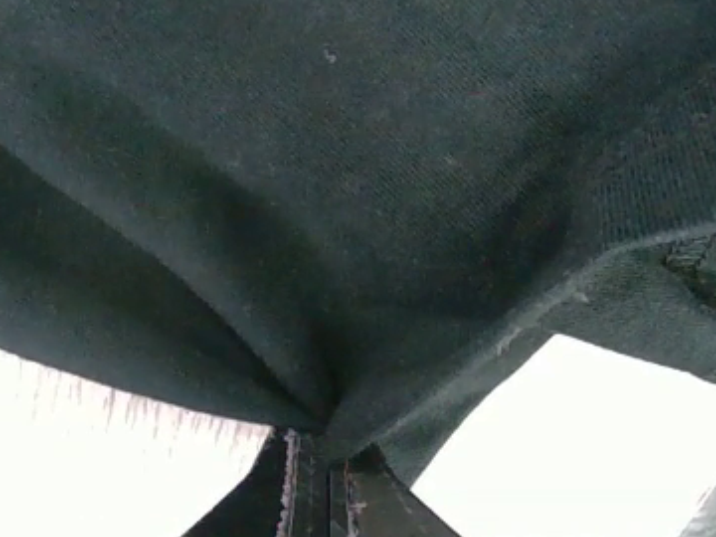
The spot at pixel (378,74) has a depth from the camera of 0.12 m.
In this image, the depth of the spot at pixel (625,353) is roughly 0.14 m.
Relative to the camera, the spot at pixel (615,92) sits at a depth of 0.12 m.
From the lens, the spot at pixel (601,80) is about 0.12 m away.
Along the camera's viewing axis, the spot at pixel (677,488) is 0.17 m out.
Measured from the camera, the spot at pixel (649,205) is 0.11 m away.
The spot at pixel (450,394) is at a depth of 0.14 m.
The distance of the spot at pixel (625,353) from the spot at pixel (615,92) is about 0.05 m.
